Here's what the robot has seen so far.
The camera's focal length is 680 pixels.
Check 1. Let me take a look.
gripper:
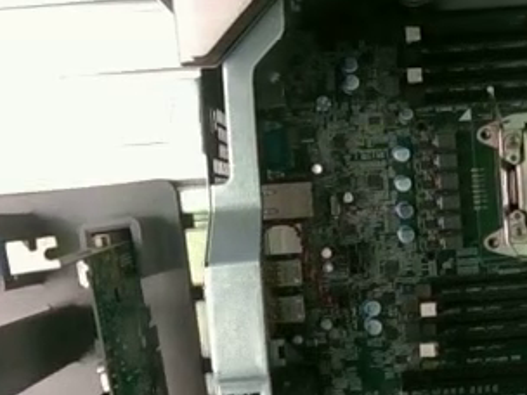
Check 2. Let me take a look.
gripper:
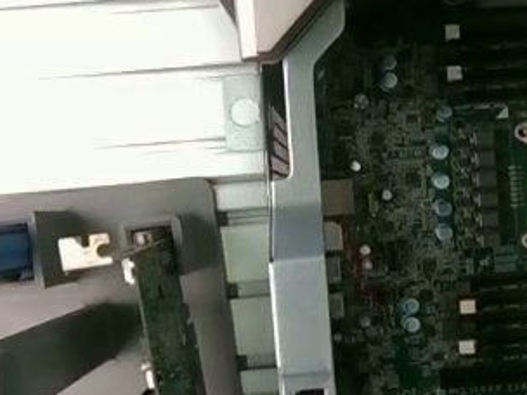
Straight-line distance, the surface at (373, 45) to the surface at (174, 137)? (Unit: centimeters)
11.8 cm
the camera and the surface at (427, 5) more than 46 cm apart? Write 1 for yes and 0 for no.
0
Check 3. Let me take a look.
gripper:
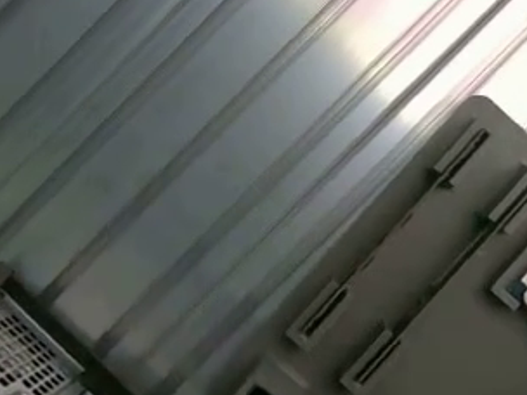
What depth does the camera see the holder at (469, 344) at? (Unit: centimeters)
34.8 cm
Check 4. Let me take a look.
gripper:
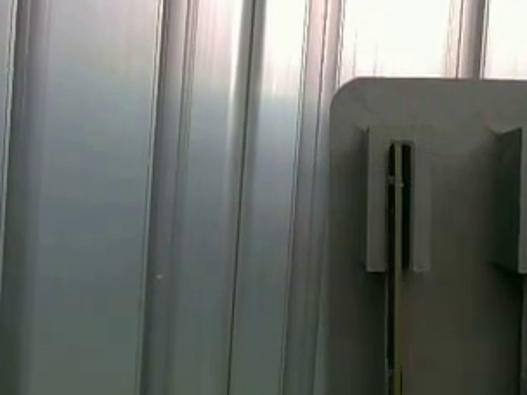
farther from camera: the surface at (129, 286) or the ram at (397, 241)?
The surface at (129, 286)
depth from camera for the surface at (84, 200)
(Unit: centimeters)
19.6 cm
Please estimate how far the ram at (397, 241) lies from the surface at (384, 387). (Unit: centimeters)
4.6 cm
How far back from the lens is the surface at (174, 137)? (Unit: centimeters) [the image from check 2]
38.1 cm
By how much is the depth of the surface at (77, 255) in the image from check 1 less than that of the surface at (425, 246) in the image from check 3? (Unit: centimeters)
6.6 cm
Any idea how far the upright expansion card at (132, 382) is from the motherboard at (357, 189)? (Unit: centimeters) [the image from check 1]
14.2 cm
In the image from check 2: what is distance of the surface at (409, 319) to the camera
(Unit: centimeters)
33.8 cm
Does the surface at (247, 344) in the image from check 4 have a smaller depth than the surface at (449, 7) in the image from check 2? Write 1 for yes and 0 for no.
1
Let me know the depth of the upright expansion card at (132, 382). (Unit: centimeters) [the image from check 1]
31.8 cm
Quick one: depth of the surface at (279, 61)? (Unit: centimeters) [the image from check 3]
36.5 cm
